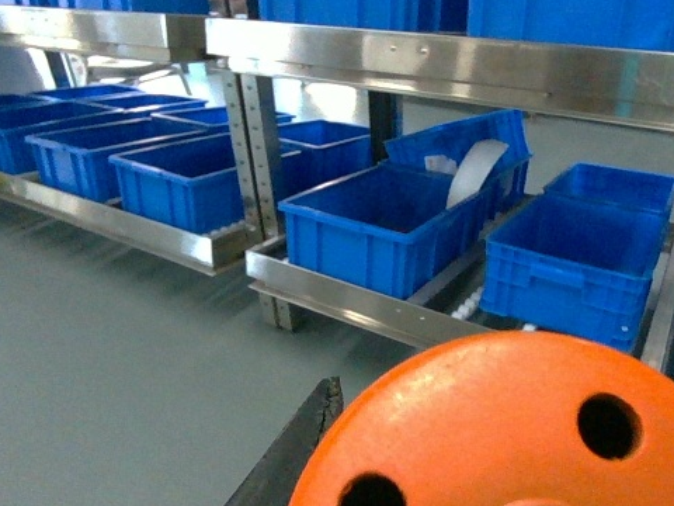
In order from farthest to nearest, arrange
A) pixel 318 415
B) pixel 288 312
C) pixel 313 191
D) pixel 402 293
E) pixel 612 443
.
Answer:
1. pixel 288 312
2. pixel 313 191
3. pixel 402 293
4. pixel 318 415
5. pixel 612 443

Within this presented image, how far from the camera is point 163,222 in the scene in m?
1.660

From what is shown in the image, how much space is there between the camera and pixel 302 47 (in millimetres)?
1047

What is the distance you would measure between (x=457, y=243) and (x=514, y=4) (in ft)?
2.284

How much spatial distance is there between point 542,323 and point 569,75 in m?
0.544

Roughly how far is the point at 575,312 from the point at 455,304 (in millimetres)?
275

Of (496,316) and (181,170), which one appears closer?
(496,316)

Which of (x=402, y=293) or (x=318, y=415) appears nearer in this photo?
(x=318, y=415)

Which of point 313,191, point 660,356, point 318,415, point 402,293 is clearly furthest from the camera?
point 313,191

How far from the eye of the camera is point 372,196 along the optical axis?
164.1cm

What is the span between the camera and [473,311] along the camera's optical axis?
4.093 ft

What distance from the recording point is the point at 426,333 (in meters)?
1.197

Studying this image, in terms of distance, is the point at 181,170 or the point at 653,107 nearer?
the point at 653,107

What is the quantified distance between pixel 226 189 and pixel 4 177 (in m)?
1.000

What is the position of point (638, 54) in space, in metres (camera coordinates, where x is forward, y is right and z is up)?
(0.725, 0.406, 0.270)

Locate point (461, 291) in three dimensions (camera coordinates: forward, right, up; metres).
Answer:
(1.324, 0.295, -0.093)

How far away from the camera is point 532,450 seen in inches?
2.75

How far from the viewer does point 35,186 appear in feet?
6.515

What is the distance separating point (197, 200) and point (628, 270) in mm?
1145

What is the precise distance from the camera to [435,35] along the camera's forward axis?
34.74 inches

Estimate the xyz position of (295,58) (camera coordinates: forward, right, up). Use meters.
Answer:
(1.068, -0.078, 0.366)

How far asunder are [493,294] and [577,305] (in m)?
0.177

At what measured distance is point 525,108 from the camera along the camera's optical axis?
85.1 centimetres
